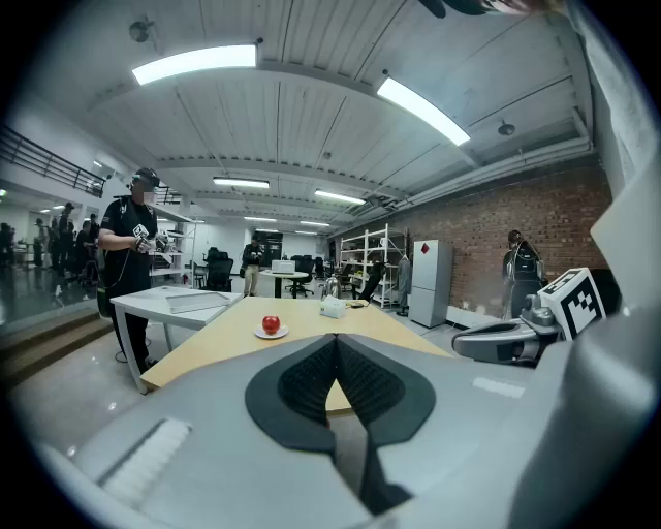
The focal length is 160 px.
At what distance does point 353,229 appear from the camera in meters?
5.837

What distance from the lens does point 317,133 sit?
188.6 centimetres

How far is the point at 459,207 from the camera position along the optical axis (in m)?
2.362

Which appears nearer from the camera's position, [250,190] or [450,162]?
[450,162]

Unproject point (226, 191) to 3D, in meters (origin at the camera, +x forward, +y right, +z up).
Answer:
(3.817, -3.136, 2.002)

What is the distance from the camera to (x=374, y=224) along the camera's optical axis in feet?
16.384

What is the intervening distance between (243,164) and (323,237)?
13.077 ft

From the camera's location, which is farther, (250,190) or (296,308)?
(250,190)

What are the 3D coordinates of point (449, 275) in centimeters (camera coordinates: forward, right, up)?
(244.6, 210.4, -28.1)

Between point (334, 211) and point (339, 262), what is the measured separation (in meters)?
1.817

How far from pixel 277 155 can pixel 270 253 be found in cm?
395.0

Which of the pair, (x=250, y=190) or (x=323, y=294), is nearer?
(x=323, y=294)

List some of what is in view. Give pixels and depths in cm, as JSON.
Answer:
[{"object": "apple", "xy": [271, 324], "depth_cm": 59.7}]

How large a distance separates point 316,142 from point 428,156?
182.6 centimetres

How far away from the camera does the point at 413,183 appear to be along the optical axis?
3032 millimetres

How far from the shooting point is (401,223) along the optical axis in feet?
12.675

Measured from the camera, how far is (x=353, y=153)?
7.552 feet

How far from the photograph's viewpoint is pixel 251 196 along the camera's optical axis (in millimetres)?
4173
